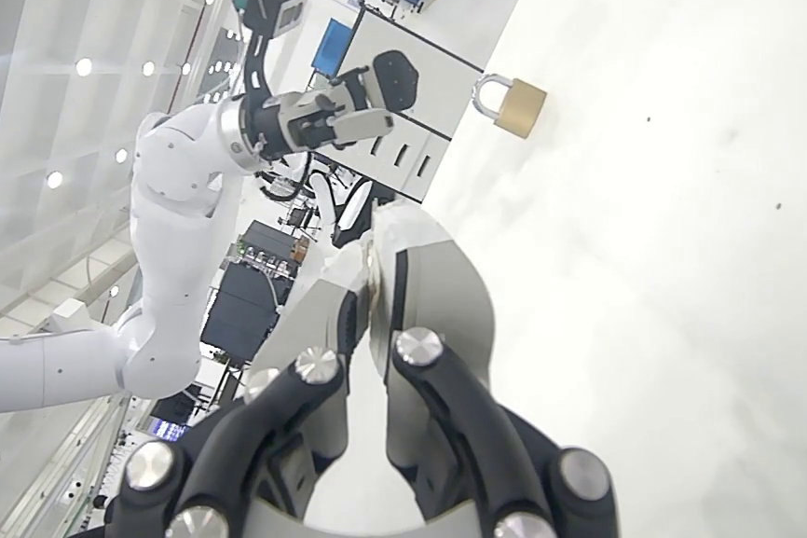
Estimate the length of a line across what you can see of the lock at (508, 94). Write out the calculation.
Actual size ≈ 4.4 cm
Edge pixels: (495, 125), (516, 78)
Size in the image = √((516 - 495)² + (125 - 78)²) = 51 px
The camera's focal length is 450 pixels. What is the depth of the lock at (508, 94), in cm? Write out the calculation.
Distance = focal length · actual size / size in the image = 450 · 4.4 / 51 = 38.8 cm
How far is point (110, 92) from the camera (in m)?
4.999
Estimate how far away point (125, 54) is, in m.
4.947
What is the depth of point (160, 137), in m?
0.417
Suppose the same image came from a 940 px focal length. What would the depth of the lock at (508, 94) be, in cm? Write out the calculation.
Distance = focal length · actual size / size in the image = 940 · 4.4 / 51 = 81.1 cm
